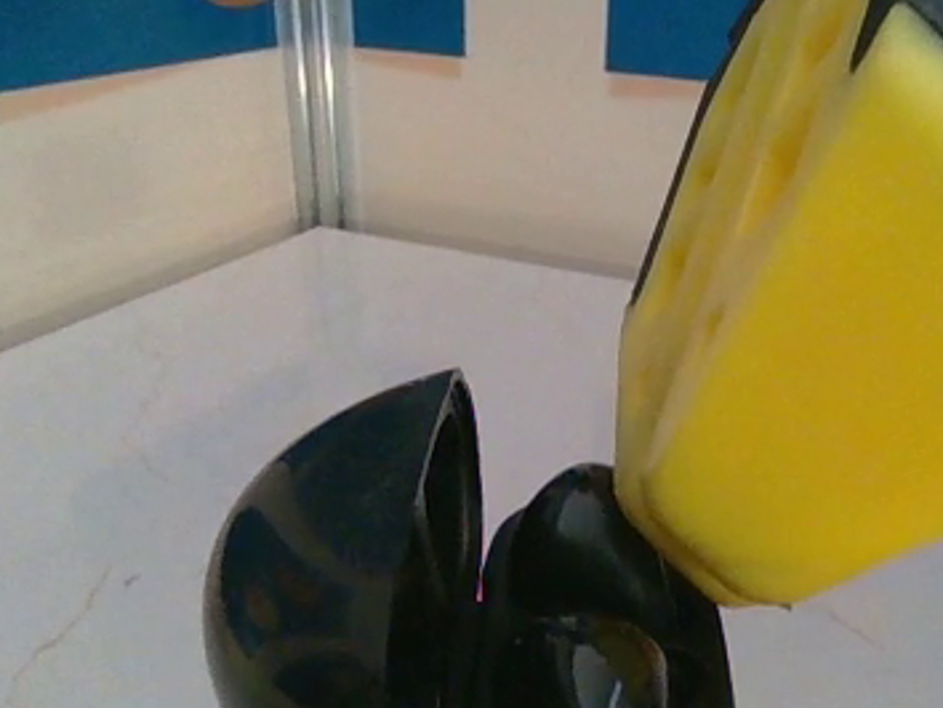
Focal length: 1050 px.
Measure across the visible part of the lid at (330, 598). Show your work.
Actual size ≈ 2.0 cm
Endpoints: (206, 581), (470, 619)
Size in the image = √((470 - 206)² + (619 - 581)²) = 267 px
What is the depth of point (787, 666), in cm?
35.6
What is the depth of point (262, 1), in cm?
75.1
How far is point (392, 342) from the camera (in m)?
0.60
